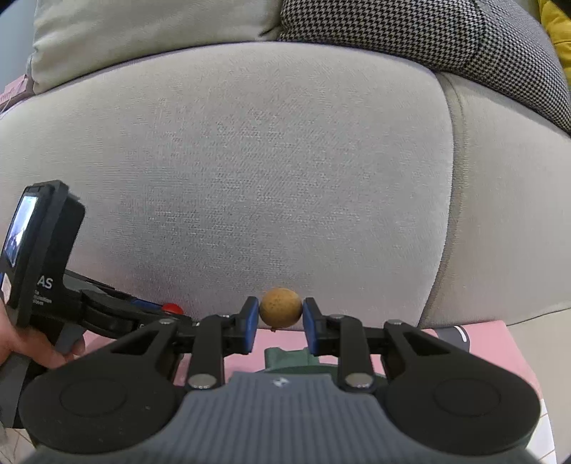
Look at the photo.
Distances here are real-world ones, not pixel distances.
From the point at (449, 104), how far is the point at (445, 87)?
27 mm
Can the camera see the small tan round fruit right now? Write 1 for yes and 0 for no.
1
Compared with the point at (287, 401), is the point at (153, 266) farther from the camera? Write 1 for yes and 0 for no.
1
